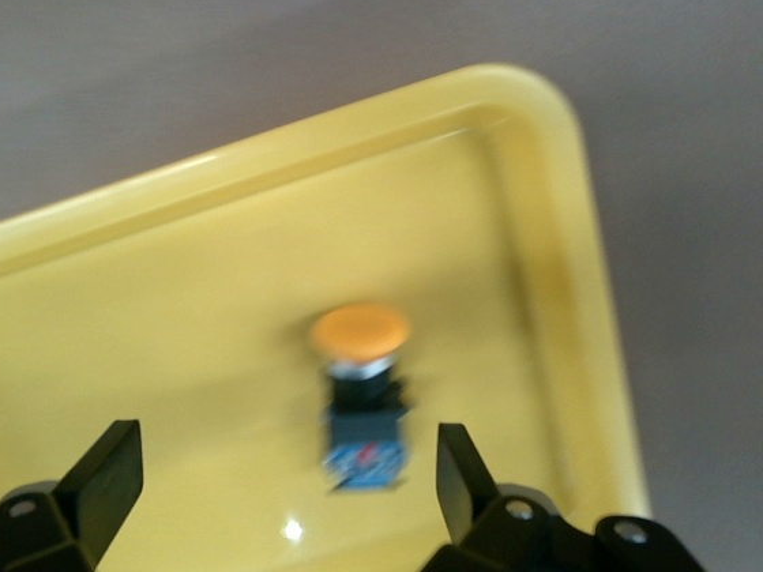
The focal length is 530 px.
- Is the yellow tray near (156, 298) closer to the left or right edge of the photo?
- left
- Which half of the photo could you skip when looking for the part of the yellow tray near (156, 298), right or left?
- right
